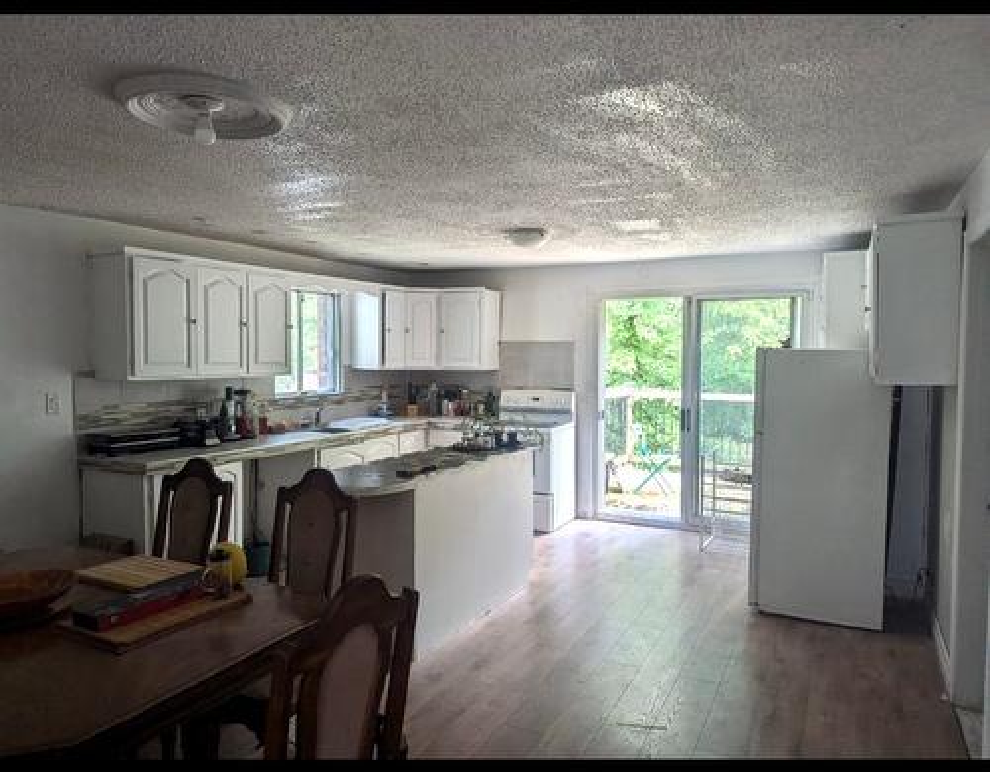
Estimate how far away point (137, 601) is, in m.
1.966
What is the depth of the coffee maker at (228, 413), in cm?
460.0
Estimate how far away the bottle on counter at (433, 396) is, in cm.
657.4
